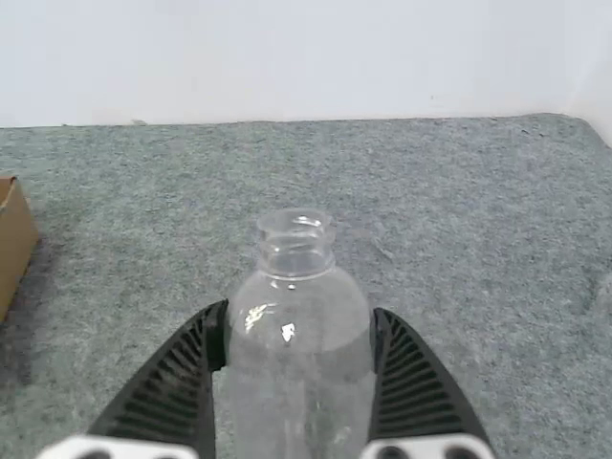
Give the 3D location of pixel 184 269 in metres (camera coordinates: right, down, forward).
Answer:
(-0.087, 0.026, 0.290)

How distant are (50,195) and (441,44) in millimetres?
380

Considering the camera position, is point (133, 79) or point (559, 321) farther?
point (133, 79)

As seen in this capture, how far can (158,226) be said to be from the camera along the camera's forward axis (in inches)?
12.52

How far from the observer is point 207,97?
0.434 m

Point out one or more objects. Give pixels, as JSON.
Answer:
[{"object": "clear bottle", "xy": [292, 344]}]

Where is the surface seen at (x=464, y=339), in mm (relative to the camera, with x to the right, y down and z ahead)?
(90, 66, 261)

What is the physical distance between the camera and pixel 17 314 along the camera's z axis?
0.851 feet

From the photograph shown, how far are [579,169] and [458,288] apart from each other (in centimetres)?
21.1

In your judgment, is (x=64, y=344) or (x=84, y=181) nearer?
(x=64, y=344)

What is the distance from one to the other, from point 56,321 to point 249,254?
0.122m

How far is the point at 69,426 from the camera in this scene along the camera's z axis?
0.215 metres

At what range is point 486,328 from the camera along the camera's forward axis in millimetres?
268

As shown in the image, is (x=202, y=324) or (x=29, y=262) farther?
(x=29, y=262)

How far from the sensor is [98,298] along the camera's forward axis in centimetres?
27.0

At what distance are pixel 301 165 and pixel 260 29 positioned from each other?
0.136 m

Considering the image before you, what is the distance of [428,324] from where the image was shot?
0.268 meters

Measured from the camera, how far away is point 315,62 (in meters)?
0.425
